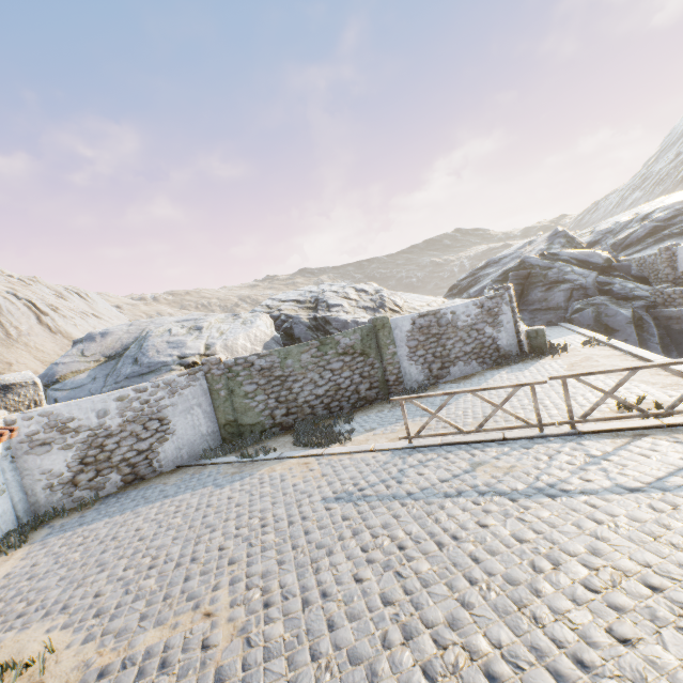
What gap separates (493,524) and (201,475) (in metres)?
8.12

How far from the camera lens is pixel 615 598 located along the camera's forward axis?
3.57m

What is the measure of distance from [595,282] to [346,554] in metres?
22.6

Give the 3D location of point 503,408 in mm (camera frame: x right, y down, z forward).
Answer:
(3631, 1516, 7661)

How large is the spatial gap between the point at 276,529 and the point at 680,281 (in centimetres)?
2320

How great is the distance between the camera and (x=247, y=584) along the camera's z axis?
16.6ft

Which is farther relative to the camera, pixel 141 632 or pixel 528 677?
pixel 141 632

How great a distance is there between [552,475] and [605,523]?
53.4 inches

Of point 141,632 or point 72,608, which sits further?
point 72,608

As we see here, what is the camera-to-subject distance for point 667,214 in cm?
2588

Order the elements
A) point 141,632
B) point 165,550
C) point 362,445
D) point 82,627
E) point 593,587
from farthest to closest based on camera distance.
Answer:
point 362,445, point 165,550, point 82,627, point 141,632, point 593,587

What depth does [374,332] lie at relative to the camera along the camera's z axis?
43.2 ft

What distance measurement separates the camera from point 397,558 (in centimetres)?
486

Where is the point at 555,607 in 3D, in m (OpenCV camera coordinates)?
(2.26, 2.81, 3.62)

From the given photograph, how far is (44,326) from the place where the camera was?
3216 cm

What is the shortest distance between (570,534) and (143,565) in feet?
22.8

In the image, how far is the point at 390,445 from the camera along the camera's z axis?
8730 mm

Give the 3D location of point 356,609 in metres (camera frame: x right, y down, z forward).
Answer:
(0.18, 3.27, 4.17)

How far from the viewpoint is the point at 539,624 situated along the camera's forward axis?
3482 millimetres

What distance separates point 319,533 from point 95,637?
131 inches

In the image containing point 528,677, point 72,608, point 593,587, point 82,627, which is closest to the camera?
point 528,677

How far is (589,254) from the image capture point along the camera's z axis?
22.2 metres

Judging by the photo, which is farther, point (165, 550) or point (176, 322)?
point (176, 322)
